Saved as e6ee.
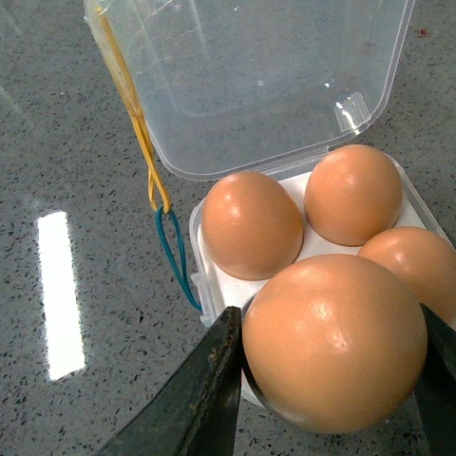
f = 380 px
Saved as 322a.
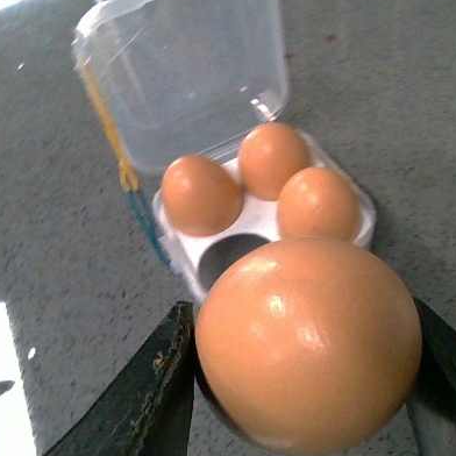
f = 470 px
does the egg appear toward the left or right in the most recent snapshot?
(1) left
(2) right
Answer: (2) right
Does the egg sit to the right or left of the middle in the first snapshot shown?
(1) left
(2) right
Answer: (2) right
